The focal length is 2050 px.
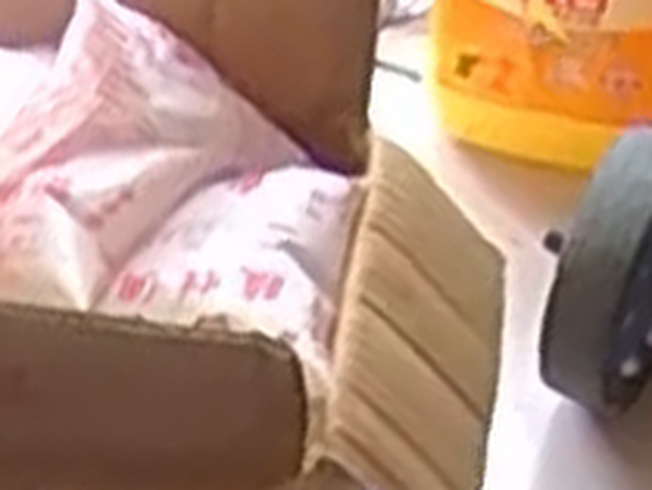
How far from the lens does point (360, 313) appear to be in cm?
81.4

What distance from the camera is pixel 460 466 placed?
820 mm

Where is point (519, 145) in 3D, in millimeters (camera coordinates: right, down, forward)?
(106, -55, 1116)

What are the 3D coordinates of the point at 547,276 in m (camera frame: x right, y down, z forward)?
(0.106, 0.015, 0.981)

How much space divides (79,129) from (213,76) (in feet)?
0.25

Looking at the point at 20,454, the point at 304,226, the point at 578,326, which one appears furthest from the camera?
the point at 578,326

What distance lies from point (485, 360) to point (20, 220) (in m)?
0.21

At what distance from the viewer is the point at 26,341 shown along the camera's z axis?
673mm

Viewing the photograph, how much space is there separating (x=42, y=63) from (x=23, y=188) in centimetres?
5.5

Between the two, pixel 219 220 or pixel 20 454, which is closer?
pixel 20 454

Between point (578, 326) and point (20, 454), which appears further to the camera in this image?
point (578, 326)

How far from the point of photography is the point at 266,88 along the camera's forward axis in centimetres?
87.1

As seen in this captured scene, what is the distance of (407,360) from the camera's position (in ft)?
2.70

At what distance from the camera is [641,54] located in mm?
1068

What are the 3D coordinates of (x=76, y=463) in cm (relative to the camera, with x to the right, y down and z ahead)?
(-8.7, 7.6, 72.5)

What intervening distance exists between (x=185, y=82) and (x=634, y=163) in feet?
0.74

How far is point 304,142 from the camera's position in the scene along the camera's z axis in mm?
862

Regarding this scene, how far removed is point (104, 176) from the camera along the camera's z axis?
79.7 centimetres

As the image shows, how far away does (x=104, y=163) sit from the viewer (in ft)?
2.62

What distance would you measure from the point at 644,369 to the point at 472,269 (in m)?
0.17

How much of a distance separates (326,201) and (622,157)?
19.2 centimetres

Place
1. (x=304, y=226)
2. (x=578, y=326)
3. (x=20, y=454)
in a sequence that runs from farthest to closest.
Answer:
1. (x=578, y=326)
2. (x=304, y=226)
3. (x=20, y=454)
